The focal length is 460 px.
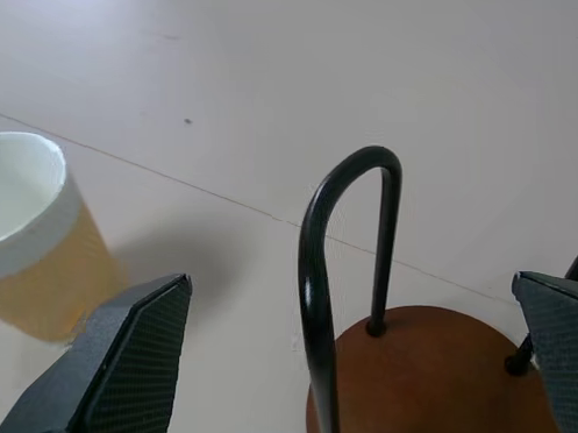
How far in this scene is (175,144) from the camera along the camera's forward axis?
1.148 feet

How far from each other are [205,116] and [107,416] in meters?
0.328

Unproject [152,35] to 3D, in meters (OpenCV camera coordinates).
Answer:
(-0.135, -0.180, 0.476)

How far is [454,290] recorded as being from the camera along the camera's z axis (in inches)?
9.47

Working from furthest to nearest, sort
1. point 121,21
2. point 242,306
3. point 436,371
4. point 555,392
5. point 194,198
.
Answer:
point 121,21 > point 194,198 > point 242,306 > point 436,371 > point 555,392

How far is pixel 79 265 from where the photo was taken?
20.9 centimetres

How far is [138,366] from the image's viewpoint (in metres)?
0.072

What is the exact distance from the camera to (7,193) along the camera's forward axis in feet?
0.748

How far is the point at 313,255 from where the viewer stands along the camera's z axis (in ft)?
0.329

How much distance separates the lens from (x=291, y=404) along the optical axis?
0.206 m

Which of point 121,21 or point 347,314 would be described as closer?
point 347,314

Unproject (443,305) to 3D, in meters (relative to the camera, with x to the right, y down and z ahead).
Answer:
(0.080, 0.046, 0.234)

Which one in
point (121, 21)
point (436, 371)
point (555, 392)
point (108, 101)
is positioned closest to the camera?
point (555, 392)

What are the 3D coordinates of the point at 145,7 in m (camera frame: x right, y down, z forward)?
(-0.156, -0.229, 0.524)

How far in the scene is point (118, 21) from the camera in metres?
0.503

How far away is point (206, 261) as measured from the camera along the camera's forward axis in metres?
0.271

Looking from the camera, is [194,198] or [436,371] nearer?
[436,371]

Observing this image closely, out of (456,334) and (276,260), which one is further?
(276,260)

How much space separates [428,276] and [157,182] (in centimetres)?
19.0

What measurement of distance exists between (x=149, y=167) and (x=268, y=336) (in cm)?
16.6

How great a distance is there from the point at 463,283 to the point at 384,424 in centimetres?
9.2

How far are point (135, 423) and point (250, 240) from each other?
21.1 cm

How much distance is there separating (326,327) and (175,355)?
0.108 ft
